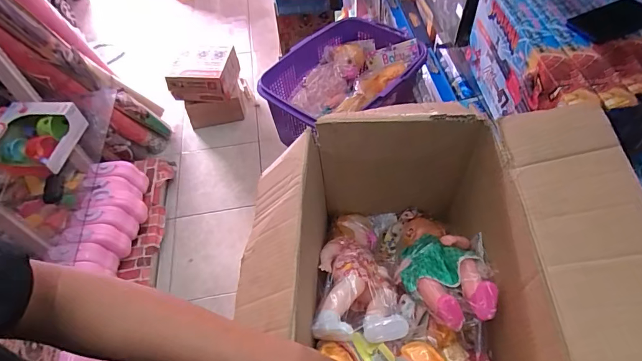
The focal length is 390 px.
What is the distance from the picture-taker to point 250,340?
400mm

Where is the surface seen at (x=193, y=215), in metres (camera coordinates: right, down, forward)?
(-0.563, 0.155, 1.754)

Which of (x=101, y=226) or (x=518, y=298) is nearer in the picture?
(x=518, y=298)

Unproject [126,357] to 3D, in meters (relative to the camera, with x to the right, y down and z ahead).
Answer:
(-0.193, 0.176, 0.398)

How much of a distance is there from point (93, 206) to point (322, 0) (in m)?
1.175

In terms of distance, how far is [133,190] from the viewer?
161.2cm

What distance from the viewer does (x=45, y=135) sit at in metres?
1.297

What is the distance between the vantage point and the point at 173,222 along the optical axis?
5.694 feet

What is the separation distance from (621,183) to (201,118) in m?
1.833

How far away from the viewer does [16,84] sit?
4.722ft

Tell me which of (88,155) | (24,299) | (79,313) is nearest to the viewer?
(24,299)

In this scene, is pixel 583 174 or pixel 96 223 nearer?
pixel 583 174

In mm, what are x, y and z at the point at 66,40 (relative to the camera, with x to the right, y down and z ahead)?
(-996, -549, 1566)

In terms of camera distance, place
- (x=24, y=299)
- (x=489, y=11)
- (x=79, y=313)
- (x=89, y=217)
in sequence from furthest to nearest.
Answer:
(x=89, y=217), (x=489, y=11), (x=79, y=313), (x=24, y=299)

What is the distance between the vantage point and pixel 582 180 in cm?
50.1

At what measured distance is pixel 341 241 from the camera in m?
0.736

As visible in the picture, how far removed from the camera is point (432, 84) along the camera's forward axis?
1169mm

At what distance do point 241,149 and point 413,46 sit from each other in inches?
46.12

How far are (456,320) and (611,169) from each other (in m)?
0.282

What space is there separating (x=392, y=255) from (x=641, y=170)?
44.2 cm

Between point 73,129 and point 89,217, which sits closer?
point 73,129

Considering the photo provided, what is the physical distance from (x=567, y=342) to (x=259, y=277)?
37.6 centimetres

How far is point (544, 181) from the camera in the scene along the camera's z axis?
1.716 feet
